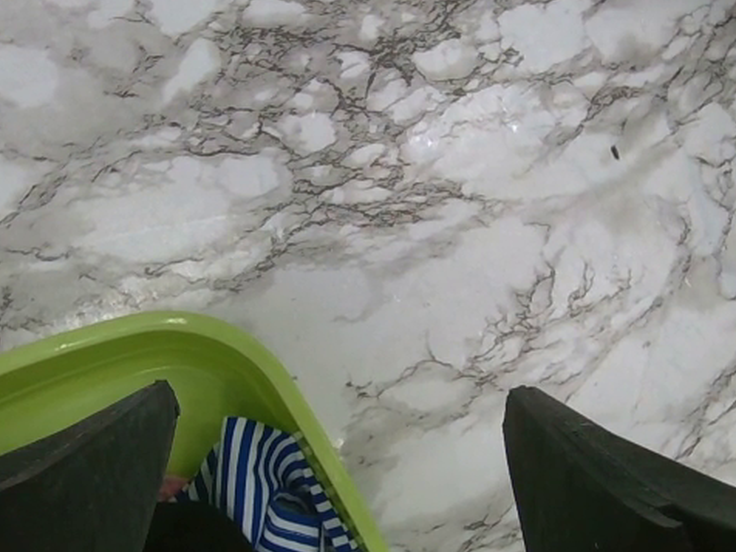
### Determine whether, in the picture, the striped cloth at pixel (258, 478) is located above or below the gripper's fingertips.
below

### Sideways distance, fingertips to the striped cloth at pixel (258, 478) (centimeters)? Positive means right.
-4.8

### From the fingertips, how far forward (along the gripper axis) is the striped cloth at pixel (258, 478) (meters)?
0.055

